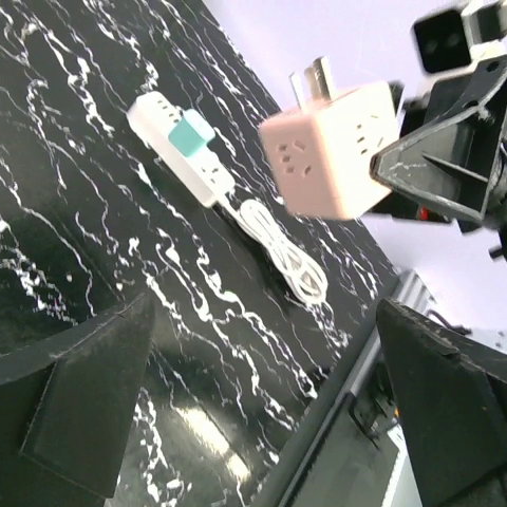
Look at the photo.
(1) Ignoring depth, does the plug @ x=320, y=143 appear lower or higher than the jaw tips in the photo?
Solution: The plug @ x=320, y=143 is higher in the photo.
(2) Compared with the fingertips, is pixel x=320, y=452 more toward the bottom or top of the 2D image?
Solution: Pixel x=320, y=452 is nearer the bottom of the 2D image than the fingertips.
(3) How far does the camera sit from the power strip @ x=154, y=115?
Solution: 518mm or so.
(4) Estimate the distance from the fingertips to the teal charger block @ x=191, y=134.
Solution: 400mm from the fingertips.
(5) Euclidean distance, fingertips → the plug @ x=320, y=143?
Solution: approx 92mm
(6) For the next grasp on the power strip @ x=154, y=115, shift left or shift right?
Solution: Left, judging by the image.
